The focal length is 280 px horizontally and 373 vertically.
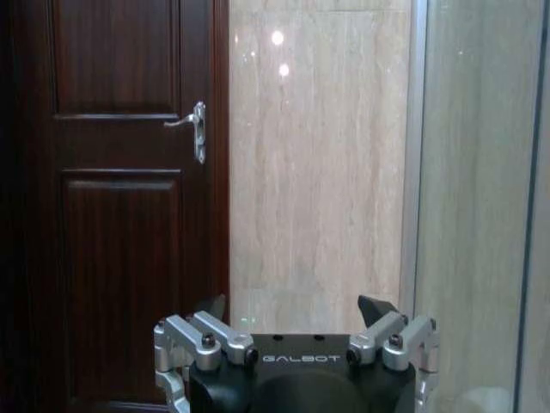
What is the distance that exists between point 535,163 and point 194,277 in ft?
2.944

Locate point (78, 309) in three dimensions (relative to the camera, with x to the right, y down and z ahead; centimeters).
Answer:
(-72.1, 26.4, 99.6)

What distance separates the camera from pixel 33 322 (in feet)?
3.271

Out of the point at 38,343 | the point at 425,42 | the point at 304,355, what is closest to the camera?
the point at 304,355

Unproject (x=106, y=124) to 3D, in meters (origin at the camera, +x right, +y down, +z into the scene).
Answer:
(-0.585, -0.220, 0.939)

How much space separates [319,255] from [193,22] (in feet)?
2.241

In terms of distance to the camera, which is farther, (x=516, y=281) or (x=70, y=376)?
(x=70, y=376)

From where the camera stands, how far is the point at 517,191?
0.423 m

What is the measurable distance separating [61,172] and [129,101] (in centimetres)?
30.8

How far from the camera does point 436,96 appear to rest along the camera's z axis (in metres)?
0.750

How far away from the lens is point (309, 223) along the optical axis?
825 millimetres

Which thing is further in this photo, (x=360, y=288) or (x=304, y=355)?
(x=360, y=288)

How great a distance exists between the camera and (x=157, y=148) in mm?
936

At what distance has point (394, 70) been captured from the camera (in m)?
0.780

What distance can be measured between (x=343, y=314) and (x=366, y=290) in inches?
3.42

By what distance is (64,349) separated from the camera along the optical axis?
3.324 ft

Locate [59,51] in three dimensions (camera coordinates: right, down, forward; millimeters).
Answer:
(-734, -401, 928)

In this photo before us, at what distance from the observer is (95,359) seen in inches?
39.99

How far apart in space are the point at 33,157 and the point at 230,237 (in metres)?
0.738

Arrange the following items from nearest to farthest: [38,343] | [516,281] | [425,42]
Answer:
[516,281], [425,42], [38,343]

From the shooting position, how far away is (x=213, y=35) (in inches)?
31.08

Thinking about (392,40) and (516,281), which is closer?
(516,281)

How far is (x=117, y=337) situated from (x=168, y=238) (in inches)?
13.49
